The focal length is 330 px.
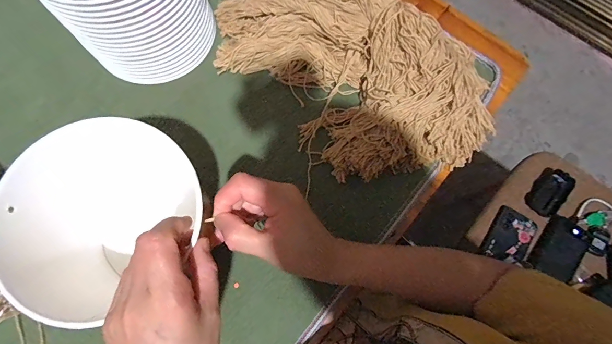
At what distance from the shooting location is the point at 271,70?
1.409 ft

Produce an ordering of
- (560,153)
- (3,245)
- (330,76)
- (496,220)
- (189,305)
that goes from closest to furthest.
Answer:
(189,305) < (3,245) < (330,76) < (496,220) < (560,153)

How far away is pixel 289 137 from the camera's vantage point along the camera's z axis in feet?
1.384

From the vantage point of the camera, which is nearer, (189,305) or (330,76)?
(189,305)

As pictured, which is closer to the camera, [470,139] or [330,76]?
[470,139]

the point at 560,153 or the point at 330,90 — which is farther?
the point at 560,153

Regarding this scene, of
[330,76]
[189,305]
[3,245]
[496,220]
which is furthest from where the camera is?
[496,220]

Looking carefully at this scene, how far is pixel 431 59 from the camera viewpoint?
38.0cm

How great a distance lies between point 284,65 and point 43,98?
0.322m

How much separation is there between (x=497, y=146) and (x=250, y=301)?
1.114 m

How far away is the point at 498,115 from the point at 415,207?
1.026m

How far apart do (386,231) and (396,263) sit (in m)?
0.060

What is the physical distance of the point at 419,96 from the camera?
1.246ft

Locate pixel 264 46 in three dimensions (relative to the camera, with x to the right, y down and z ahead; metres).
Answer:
(-0.053, -0.161, 0.416)

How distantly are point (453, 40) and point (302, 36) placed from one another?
0.211 meters

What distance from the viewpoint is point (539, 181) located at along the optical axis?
0.705m

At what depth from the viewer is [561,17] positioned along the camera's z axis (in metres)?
1.284

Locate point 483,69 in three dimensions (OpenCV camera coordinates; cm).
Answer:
(24.3, -14.1, 44.6)

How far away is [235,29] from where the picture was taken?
438 mm

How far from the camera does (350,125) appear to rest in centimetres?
40.8

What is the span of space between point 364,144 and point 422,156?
0.083m

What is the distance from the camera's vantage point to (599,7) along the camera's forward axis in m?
1.179

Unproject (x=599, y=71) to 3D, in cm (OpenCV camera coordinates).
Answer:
(110.4, -37.8, 122.4)
